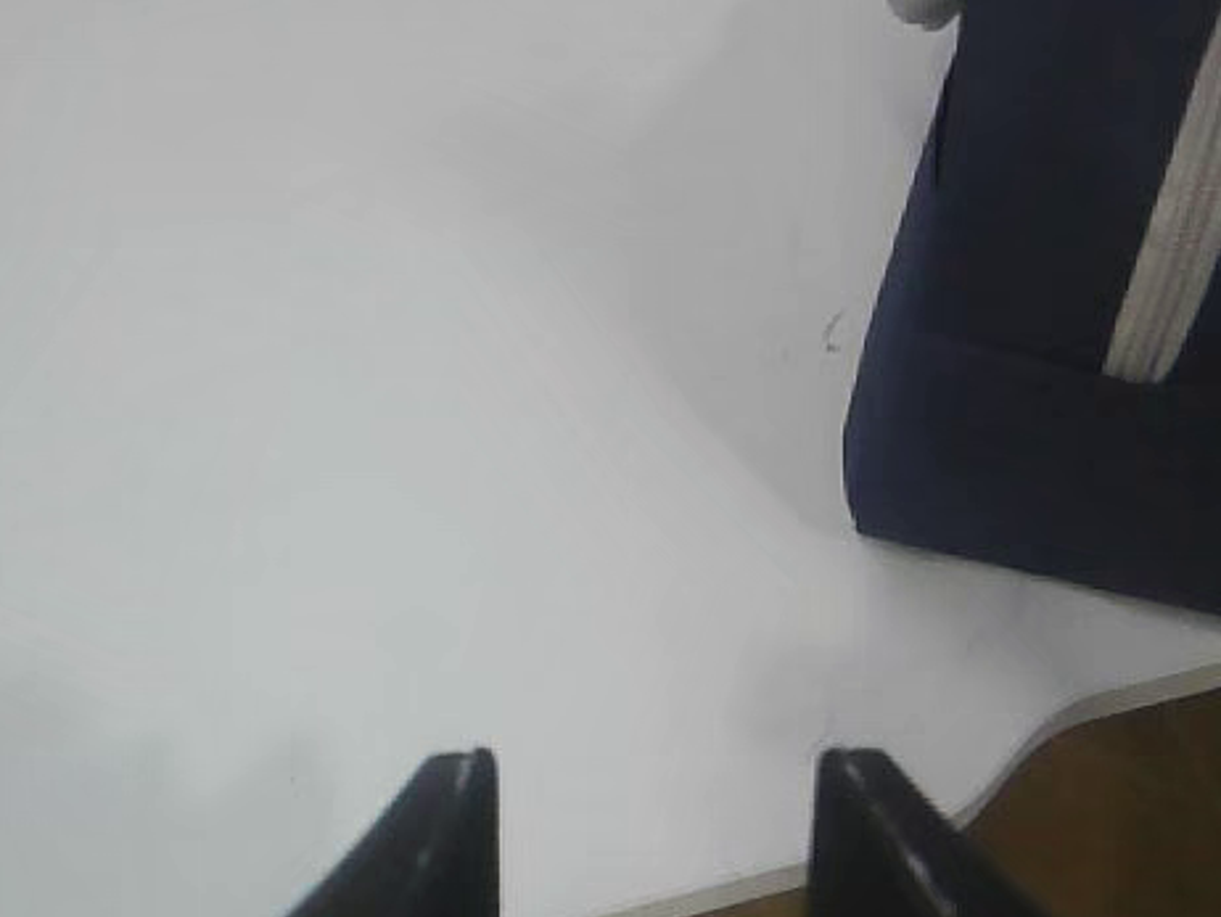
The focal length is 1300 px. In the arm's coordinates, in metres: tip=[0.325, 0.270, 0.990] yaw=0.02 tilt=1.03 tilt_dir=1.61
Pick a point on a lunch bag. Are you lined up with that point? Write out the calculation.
Lunch bag: at (1132, 257)
Spot straight below the gripper: below the picture
Error right in the picture ≈ 0.102 m
Error up in the picture ≈ 0.167 m
Picture right, in the arm's axes = (cos(yaw), sin(yaw)) = (cos(0.02), sin(0.02)) = (1.000, 0.020)
Picture up, in the arm's axes = (-sin(yaw), cos(yaw)) = (-0.020, 1.000)
Move = error right * picture right + error up * picture up = 0.102 * (1.000, 0.020) + 0.167 * (-0.020, 1.000) = (0.099, 0.169) m
Target = tip + move = (0.325, 0.270) + (0.099, 0.169) = (0.424, 0.439) m
Distance to move = sqrt(0.099^2 + 0.169^2) = 0.196 m
Lined up (within 0.02 m)? 0.196 >= 0.02, so no
